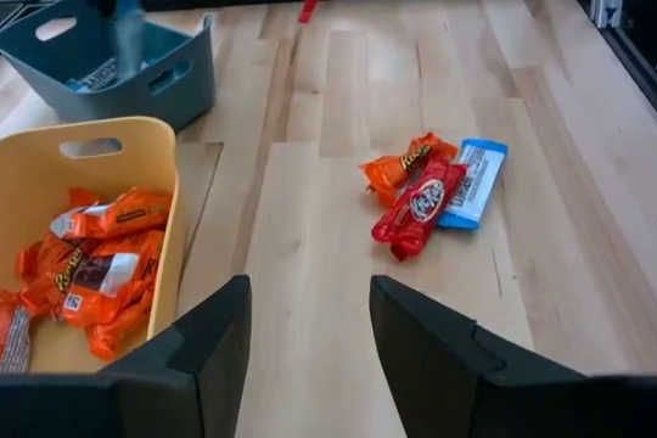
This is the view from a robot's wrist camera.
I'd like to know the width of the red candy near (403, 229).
28mm.

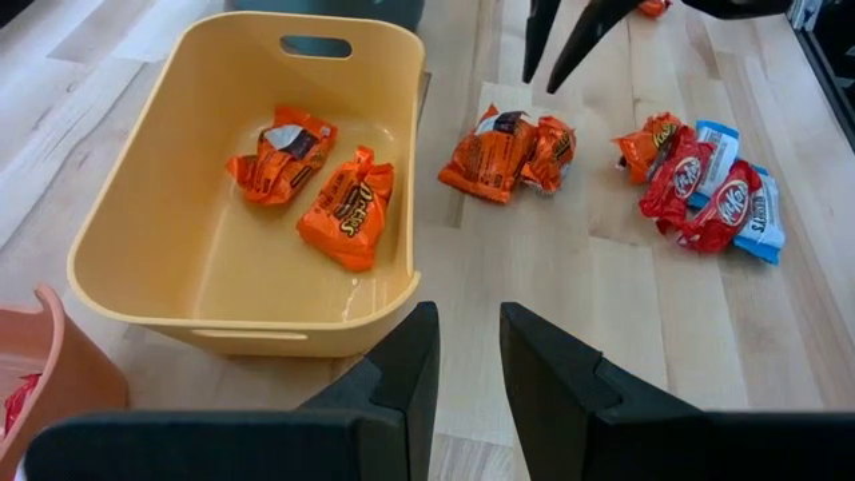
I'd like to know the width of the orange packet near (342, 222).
45mm.

